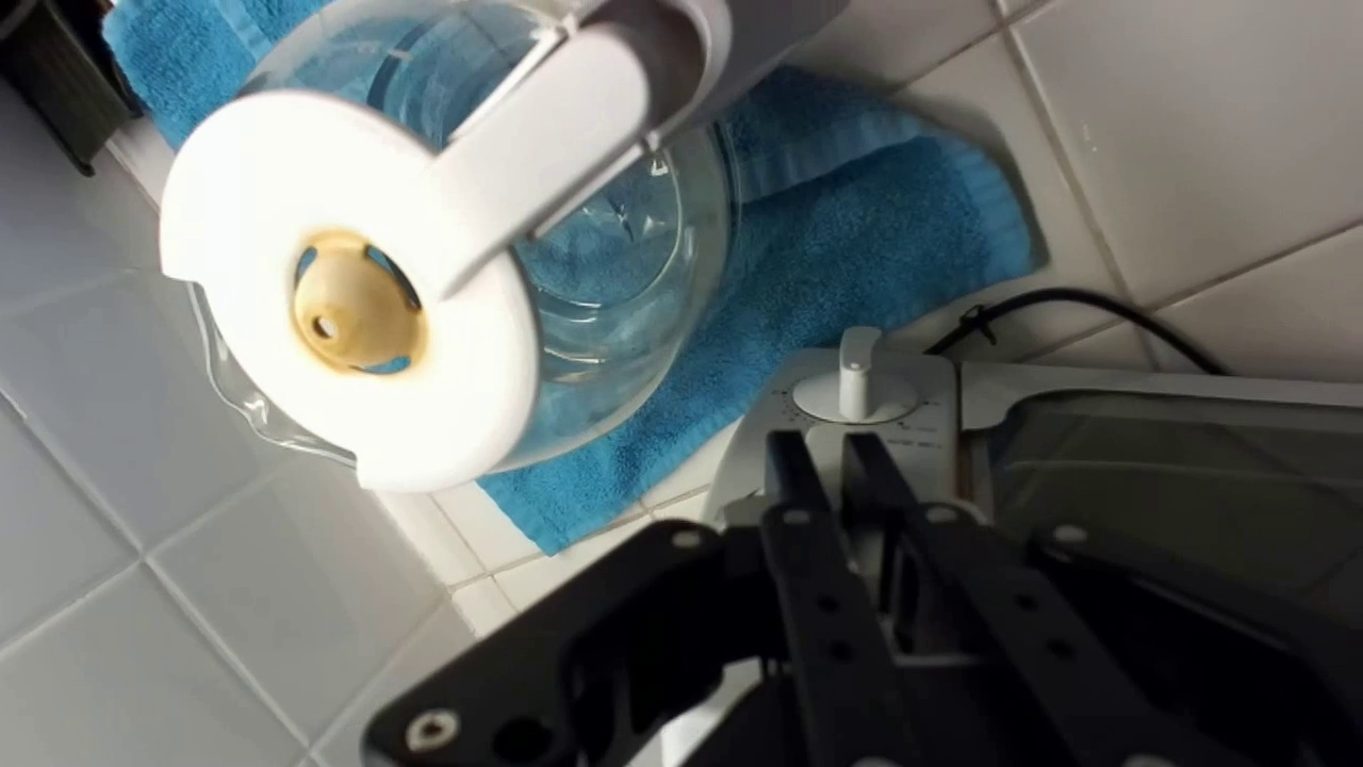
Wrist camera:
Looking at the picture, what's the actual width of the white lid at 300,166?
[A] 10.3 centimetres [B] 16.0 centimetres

[A]

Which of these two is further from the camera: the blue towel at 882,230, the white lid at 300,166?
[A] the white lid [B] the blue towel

[B]

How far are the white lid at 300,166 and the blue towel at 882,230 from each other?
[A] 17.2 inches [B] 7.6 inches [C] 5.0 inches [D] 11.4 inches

[B]

